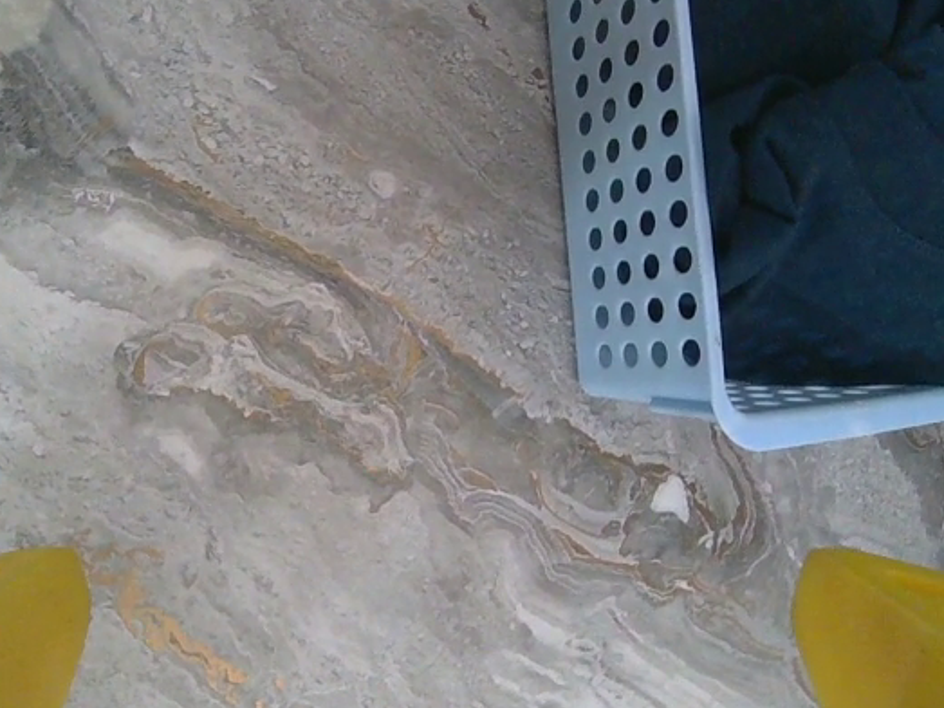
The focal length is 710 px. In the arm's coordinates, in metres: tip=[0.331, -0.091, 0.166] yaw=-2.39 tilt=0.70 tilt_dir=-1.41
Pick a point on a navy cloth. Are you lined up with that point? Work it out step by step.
Navy cloth: at (843, 4)
Spot straight below the gripper: (241, 483)
Gap right in the picture ≈ 0.181 m
Gap up in the picture ≈ 0.160 m
Picture right, in the arm's axes = (cos(yaw), sin(yaw)) = (cos(-2.39), sin(-2.39)) = (-0.731, -0.683)
Picture up, in the arm's axes = (-sin(yaw), cos(yaw)) = (0.683, -0.731)
Move = gap right · picture right + gap up · picture up = 0.181 · (-0.731, -0.683) + 0.160 · (0.683, -0.731) = (-0.023, -0.241) m
Goal = tip + move = (0.331, -0.091) + (-0.023, -0.241) = (0.308, -0.332) m
Length of the move = √((-0.023)² + (-0.241)²) = 0.242 m
Lined up (within 0.02 m)? 0.242 ≥ 0.02, so no
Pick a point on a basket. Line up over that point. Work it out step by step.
Basket: at (647, 326)
Spot straight below the gripper: (241, 483)
Gap right in the picture ≈ 0.125 m
Gap up in the picture ≈ 0.052 m
Picture right, in the arm's axes = (cos(yaw), sin(yaw)) = (cos(-2.39), sin(-2.39)) = (-0.731, -0.683)
Picture up, in the arm's axes = (-sin(yaw), cos(yaw)) = (0.683, -0.731)
Move = gap right · picture right + gap up · picture up = 0.125 · (-0.731, -0.683) + 0.052 · (0.683, -0.731) = (-0.056, -0.123) m
Goal = tip + move = (0.331, -0.091) + (-0.056, -0.123) = (0.275, -0.214) m
Length of the move = √((-0.056)² + (-0.123)²) = 0.135 m
Lined up already (within 0.02 m)? 0.135 ≥ 0.02, so no
